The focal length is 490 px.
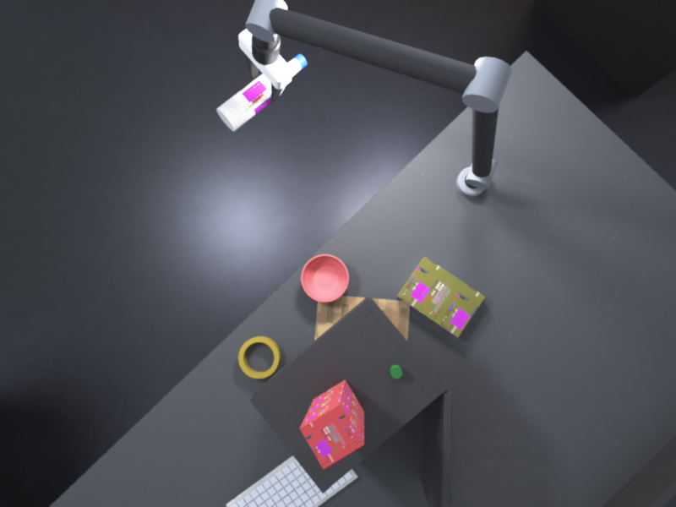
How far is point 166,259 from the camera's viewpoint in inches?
80.59

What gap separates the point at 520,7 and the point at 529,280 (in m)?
1.400

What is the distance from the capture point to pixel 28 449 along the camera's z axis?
6.622 feet

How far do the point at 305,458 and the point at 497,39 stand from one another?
184.6 centimetres

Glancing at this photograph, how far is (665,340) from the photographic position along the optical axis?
118.1 centimetres

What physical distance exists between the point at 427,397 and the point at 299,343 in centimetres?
42.9

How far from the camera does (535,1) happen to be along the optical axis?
79.64 inches

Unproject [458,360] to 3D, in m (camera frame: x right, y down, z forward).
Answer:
(0.293, 0.260, 1.204)

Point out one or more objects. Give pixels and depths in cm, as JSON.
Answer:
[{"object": "book", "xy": [441, 297], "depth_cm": 118.4}, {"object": "bowl", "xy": [324, 278], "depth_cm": 123.0}, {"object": "box", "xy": [334, 424], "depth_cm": 70.0}]

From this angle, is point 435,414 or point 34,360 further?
point 34,360

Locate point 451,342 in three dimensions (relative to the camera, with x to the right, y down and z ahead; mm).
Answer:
(278, 218, 1208)

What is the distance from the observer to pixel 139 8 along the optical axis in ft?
7.012

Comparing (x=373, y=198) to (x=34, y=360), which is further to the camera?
(x=34, y=360)

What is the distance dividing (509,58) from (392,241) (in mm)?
1245

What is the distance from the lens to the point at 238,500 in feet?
3.917

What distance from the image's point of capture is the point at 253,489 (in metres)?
1.194

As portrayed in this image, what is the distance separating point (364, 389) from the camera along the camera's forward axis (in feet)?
2.928

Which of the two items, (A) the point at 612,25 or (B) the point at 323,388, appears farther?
(A) the point at 612,25
